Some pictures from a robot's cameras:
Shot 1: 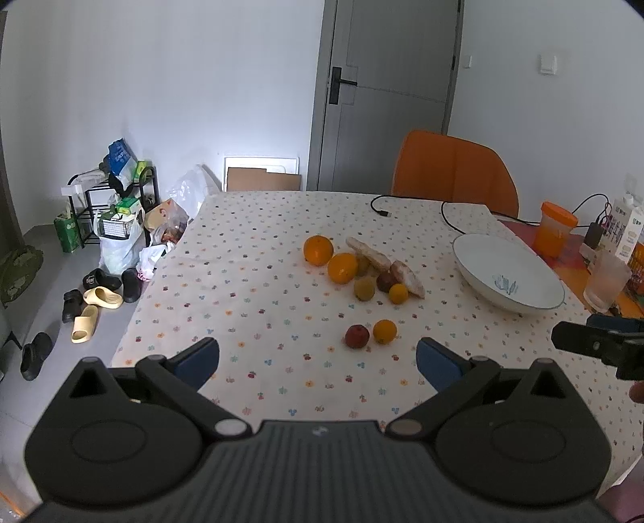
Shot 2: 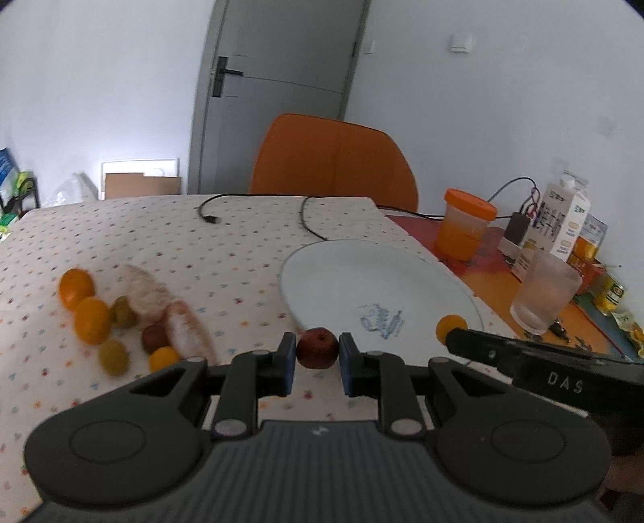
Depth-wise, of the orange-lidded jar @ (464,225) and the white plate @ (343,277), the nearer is the white plate.
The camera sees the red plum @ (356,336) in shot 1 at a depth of 296 mm.
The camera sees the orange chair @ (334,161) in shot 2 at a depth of 791 mm.
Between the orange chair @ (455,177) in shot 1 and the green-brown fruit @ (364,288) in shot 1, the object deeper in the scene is the orange chair.
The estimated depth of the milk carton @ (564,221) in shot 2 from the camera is 386 mm.
